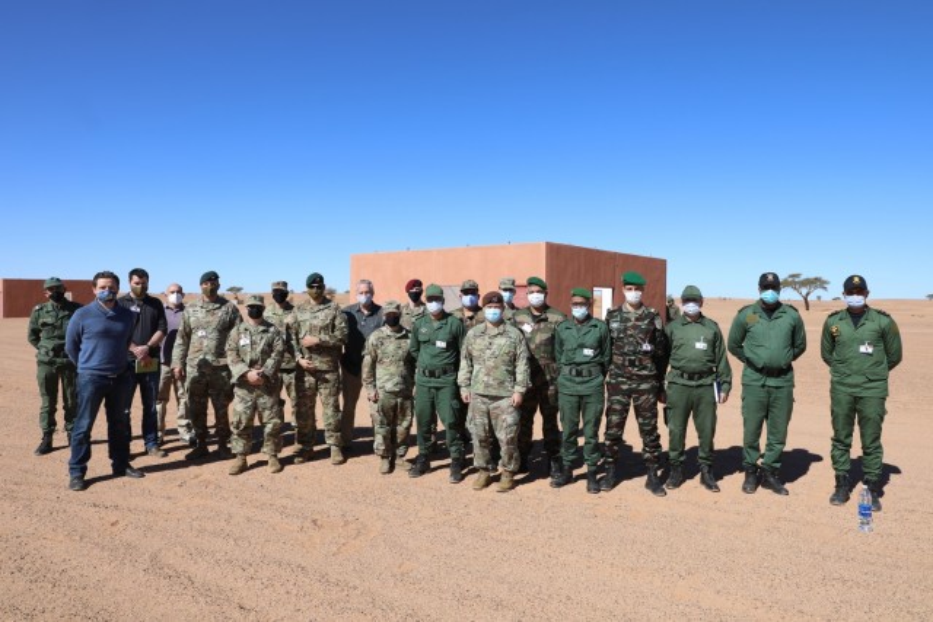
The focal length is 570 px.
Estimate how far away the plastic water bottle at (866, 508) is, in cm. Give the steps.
Endpoints: (865, 485), (865, 532)
Real span ≈ 36.3 cm
Apparent span = 532 - 485 = 47 px
Depth = focal length * real span / apparent span = 570 * 36.3 / 47 = 440.2 cm
